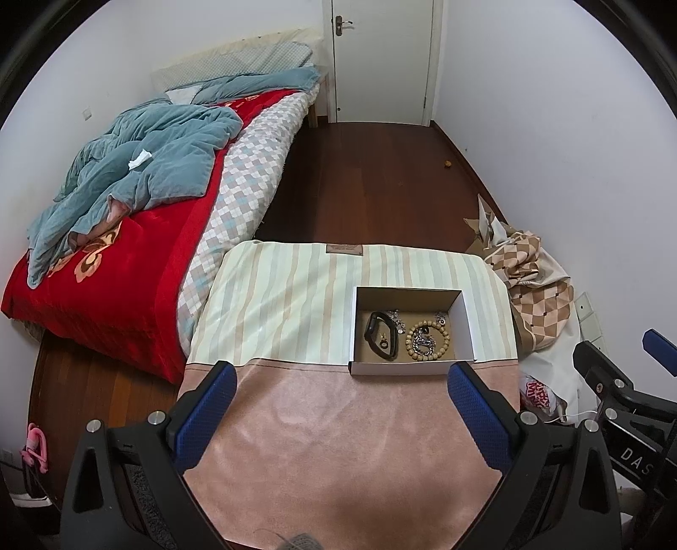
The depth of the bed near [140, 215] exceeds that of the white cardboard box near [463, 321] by 19.4 cm.
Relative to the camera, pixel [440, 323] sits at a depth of 41.7 cm.
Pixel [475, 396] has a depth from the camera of 8.4 cm.
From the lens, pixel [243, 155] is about 72.3 cm away.
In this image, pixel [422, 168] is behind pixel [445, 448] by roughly 121.5 cm.
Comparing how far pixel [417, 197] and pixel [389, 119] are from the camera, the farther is pixel [389, 119].
